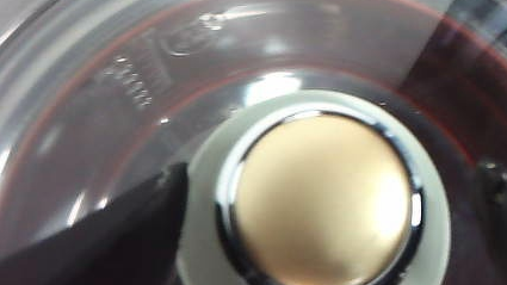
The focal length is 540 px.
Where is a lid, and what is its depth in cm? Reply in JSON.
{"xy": [300, 10], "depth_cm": 22.1}
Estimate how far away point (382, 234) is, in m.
0.114
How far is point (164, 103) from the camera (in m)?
0.230
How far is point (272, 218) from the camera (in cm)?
11.4
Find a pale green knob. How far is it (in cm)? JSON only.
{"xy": [321, 212], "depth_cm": 11.5}
